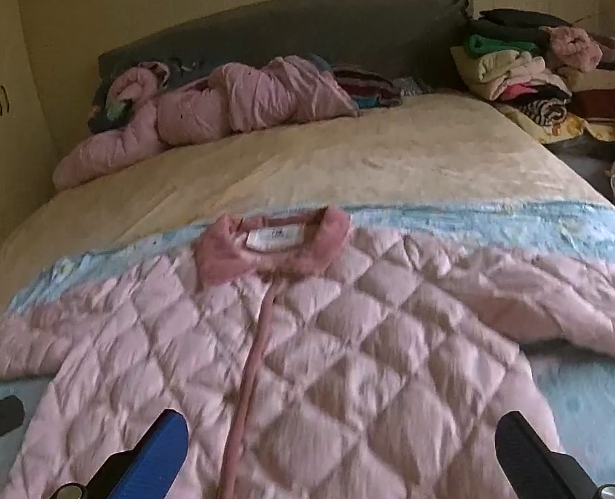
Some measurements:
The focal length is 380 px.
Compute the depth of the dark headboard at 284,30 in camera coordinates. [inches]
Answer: 71.7 inches
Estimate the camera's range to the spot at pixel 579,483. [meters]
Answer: 0.057 meters
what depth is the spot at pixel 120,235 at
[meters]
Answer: 0.831 meters
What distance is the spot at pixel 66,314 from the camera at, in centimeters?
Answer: 50.9 centimeters
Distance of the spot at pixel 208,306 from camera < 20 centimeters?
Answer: no
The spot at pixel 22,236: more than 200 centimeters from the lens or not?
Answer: no
